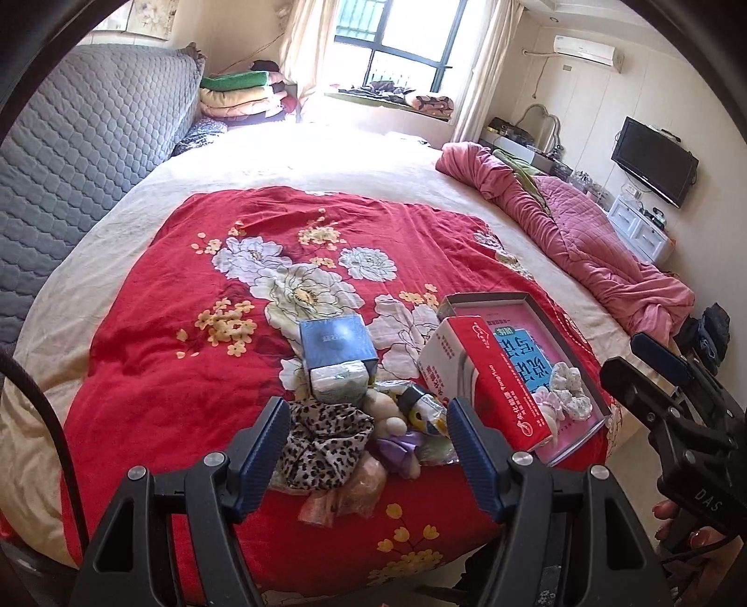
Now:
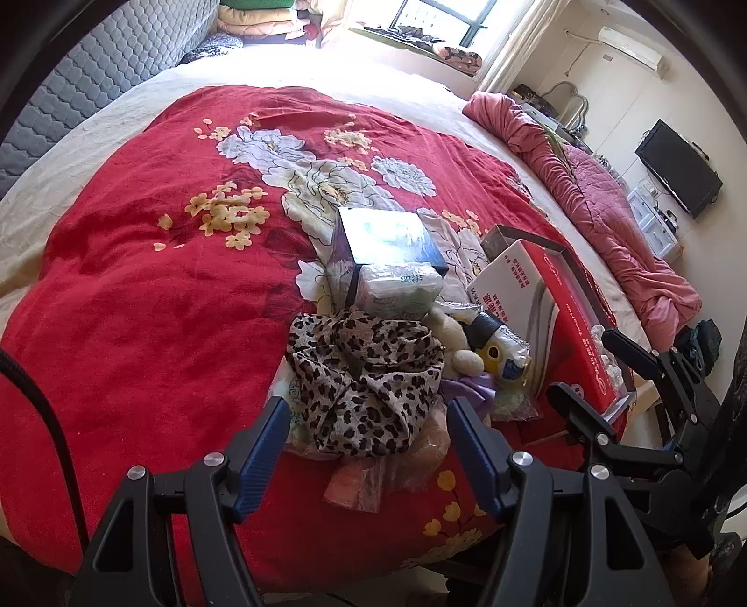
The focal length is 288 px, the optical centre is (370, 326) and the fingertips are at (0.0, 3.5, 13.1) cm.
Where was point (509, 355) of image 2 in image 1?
[427, 418]
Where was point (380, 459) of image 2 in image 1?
[328, 492]
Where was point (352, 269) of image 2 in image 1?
[308, 370]
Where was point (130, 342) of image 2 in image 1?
[170, 425]
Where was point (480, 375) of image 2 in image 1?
[405, 434]
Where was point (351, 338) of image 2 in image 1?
[307, 418]
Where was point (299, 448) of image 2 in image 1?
[281, 487]
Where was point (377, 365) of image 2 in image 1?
[322, 434]
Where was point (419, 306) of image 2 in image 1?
[356, 391]
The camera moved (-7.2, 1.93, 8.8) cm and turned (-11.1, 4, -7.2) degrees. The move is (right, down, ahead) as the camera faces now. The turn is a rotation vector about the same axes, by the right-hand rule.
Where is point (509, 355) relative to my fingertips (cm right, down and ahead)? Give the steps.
Same point in image 1: (427, 418)
Lens distortion: too large to triangulate
Estimated depth ~ 18.7 cm
Right of the camera ~ 9.9 cm
Down from the camera ~ 2.0 cm
Offset = (right, down, depth) - fingertips = (9.9, 2.0, 18.7) - (0.0, 3.5, 13.1) = (9.9, -1.5, 5.6) cm
Between the fingers? no
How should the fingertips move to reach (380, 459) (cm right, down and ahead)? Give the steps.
Same point in image 1: (328, 492)
Lens distortion: too large to triangulate
Estimated depth ~ 14.2 cm
Right of the camera ~ 0.5 cm
Down from the camera ~ 7.1 cm
Offset = (right, down, depth) - fingertips = (0.5, 7.1, 14.2) - (0.0, 3.5, 13.1) = (0.5, 3.6, 1.1) cm
Between the fingers? no
